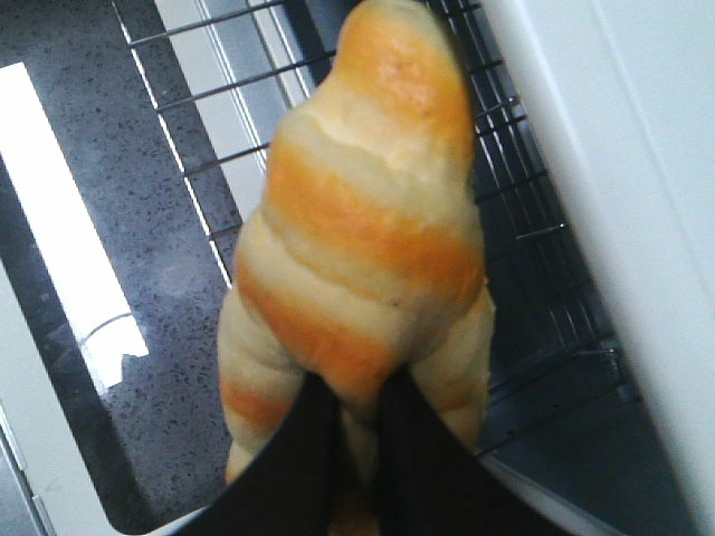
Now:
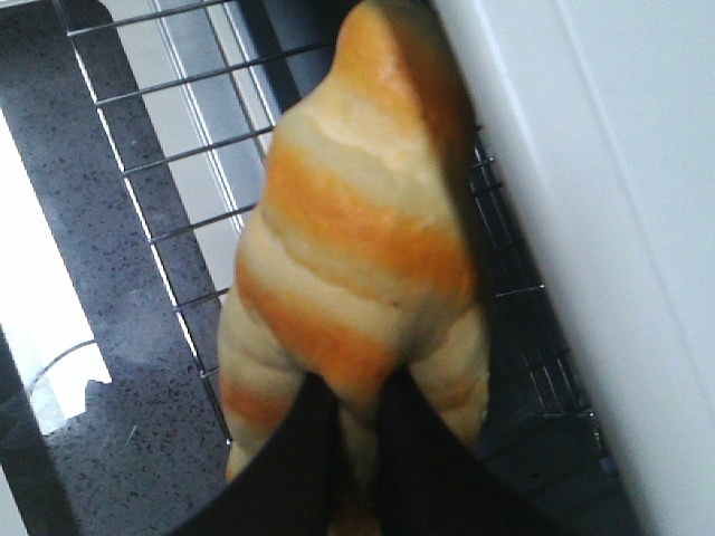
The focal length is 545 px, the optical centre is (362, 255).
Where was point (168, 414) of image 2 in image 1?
[204, 349]
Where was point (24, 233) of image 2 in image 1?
[65, 178]
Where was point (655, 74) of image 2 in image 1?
out of view
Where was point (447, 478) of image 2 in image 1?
on the gripper
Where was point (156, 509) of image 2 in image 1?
[196, 437]
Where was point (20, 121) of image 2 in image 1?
[59, 72]
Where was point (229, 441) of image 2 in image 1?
hidden
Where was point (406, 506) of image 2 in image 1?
on the gripper
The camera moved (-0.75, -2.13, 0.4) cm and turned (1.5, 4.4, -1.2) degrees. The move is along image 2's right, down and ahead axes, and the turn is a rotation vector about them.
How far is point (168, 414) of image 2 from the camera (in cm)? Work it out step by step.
Same point in image 1: (204, 349)
Lens distortion: small
Without the rotation = (204, 349) rotated by (-1.5, -4.4, 1.2) degrees = (154, 363)
Parallax in y = 363 - 414 = -51 px
Pixels from centre = 363 - 255 = 108 px
Depth = (focal length × move down - pixels from centre × move ahead) / parallax = (545 × (-2.13) - 108 × 0.4) / (-51) = (-1160.85 - 43.2) / (-51) = -1204.05 / (-51) = 23.6 cm
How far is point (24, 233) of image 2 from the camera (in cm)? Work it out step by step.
Same point in image 1: (65, 178)
Lens distortion: small
Without the rotation = (65, 178) rotated by (-1.5, -4.4, 1.2) degrees = (11, 182)
Parallax in y = 182 - 233 = -51 px
Pixels from centre = 182 - 255 = -73 px
Depth = (focal length × move down - pixels from centre × move ahead) / parallax = (545 × (-2.13) - (-73) × 0.4) / (-51) = (-1160.85 - (-29.2)) / (-51) = -1131.65 / (-51) = 22.2 cm
